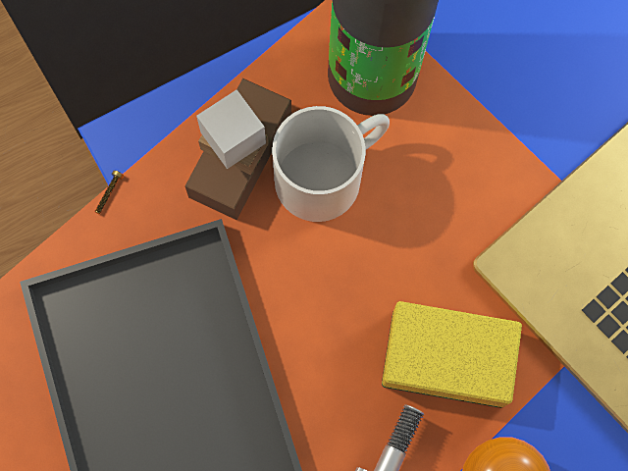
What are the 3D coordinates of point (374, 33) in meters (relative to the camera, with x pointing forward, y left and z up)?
(0.865, -0.049, 0.163)

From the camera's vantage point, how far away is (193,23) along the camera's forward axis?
5.052 ft

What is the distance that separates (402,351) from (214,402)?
17.5cm

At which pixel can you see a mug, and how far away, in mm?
(322, 160), 1020 mm

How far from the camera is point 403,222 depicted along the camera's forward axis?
1.010 m

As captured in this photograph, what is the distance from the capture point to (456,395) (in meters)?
0.938

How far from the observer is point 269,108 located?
996 mm

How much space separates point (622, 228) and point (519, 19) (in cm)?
23.4

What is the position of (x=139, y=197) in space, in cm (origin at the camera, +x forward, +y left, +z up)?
(101.3, 16.4, 3.6)

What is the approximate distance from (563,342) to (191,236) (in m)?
0.353

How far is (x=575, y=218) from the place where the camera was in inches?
39.38

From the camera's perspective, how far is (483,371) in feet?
3.065

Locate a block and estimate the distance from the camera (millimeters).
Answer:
(232, 129), 921 millimeters

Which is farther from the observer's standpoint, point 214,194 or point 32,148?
point 32,148

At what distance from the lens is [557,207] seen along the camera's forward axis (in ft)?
3.290

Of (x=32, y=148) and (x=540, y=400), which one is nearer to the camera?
(x=540, y=400)

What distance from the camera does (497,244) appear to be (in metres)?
0.993

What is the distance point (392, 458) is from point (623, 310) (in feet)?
0.835

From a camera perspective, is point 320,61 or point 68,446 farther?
point 320,61
